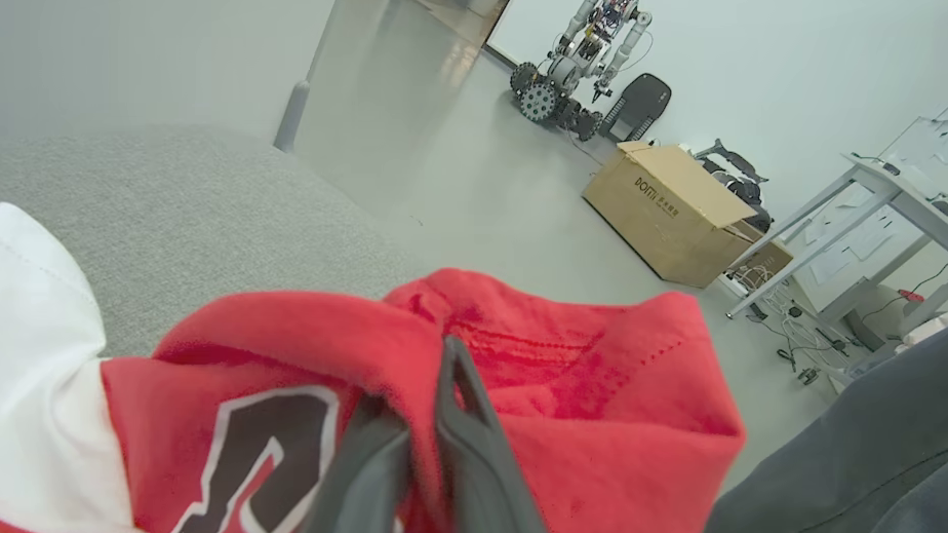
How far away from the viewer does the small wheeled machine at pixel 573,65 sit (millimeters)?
2985 mm.
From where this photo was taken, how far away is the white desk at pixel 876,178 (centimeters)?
186.5 cm.
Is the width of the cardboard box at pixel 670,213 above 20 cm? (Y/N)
Y.
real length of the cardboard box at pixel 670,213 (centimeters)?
66.7 cm.
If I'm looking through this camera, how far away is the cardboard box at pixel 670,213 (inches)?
77.5 in.
